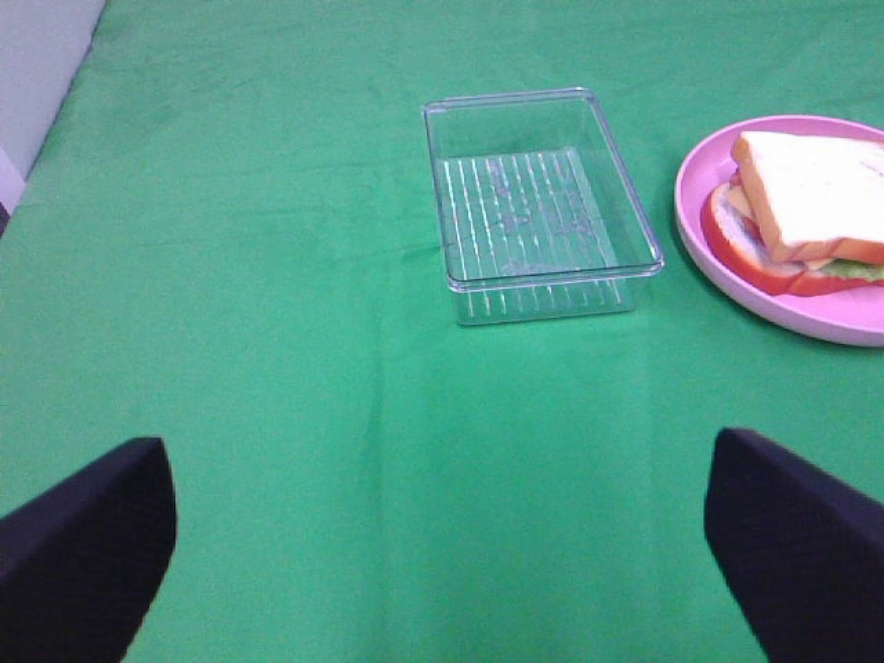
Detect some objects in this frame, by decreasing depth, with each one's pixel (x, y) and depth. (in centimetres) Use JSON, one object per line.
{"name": "clear plastic container", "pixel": [540, 214], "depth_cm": 51.2}
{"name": "sandwich", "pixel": [797, 214], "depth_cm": 44.0}
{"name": "pink plate", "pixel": [855, 316], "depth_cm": 44.0}

